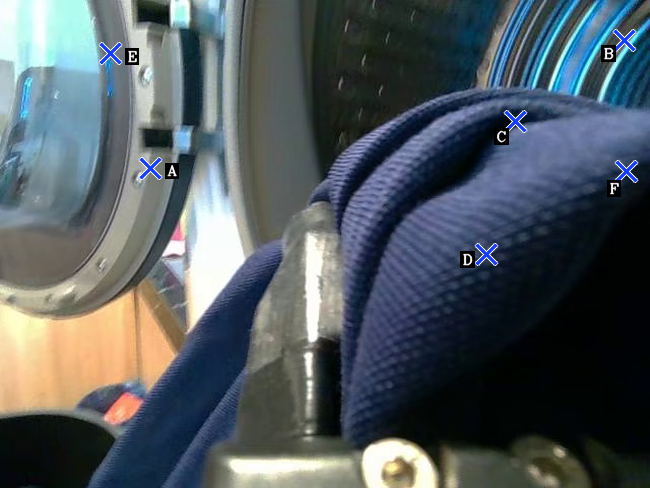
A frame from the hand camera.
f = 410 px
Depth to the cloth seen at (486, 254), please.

5.4 cm.

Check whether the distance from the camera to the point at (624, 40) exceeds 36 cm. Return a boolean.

True

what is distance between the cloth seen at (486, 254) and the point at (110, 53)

29.1 cm.

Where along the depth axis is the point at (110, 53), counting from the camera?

26.3 cm.

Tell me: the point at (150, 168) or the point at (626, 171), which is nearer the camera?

The point at (626, 171).

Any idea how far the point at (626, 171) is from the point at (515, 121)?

1.6 cm.

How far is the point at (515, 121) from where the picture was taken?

6.1 cm.

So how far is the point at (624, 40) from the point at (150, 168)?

56.7 cm.

